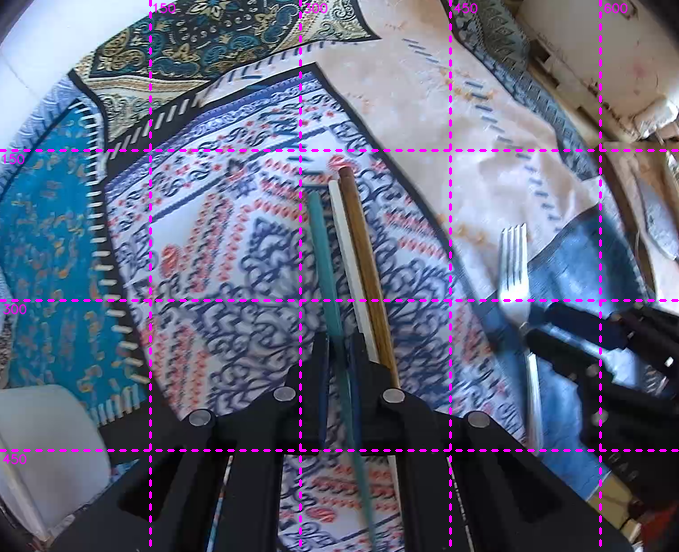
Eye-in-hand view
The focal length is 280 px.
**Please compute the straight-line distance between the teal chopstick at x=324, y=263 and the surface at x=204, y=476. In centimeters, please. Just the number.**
10.2

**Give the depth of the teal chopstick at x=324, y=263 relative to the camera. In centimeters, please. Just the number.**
13.0

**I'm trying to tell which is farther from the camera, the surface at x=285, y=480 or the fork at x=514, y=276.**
fork at x=514, y=276

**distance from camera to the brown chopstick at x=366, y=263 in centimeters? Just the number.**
12.5

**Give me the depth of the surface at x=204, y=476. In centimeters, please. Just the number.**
4.8

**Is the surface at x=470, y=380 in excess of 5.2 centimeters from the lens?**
Yes

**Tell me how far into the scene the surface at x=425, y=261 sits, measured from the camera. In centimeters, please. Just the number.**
13.3

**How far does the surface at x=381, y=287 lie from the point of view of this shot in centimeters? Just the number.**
13.1

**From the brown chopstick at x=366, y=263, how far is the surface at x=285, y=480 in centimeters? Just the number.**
12.0

